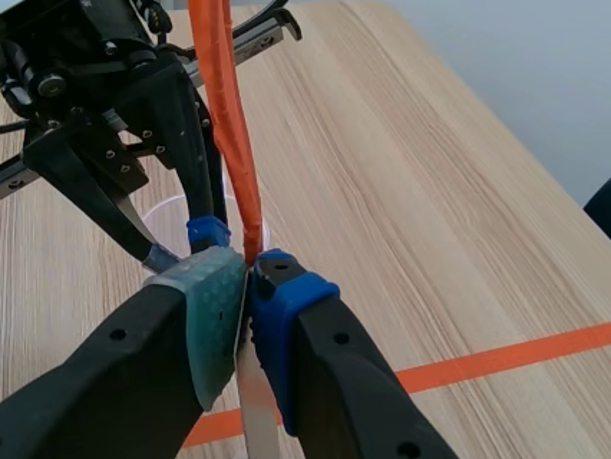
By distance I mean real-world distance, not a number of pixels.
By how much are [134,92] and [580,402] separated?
0.383m

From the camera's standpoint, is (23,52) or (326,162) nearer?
(23,52)

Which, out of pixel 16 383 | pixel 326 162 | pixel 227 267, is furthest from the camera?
pixel 326 162

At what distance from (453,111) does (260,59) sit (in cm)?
26.5

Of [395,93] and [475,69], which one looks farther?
[475,69]

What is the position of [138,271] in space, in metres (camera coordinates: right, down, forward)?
(-0.144, 0.037, 0.483)

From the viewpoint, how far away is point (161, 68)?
0.686 feet

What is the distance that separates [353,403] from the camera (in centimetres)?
7.3

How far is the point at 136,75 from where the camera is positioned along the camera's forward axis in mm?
212

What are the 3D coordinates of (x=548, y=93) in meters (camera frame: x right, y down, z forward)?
(0.438, -0.243, 1.023)

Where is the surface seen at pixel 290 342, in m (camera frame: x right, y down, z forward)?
(-0.003, 0.020, 0.101)

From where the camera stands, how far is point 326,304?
0.100m

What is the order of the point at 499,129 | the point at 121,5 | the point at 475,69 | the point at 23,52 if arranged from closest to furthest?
the point at 23,52 < the point at 121,5 < the point at 499,129 < the point at 475,69

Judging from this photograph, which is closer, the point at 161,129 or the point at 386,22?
the point at 161,129

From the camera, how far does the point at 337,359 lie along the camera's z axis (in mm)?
83

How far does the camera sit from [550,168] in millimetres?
1094

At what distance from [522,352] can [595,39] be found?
2.308ft

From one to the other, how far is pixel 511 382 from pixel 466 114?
14.98 inches

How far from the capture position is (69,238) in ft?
1.662

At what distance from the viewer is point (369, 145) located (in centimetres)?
63.8

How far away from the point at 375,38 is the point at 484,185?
34.2cm

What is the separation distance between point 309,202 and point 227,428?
0.250m

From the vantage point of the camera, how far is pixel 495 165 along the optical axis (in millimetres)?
624
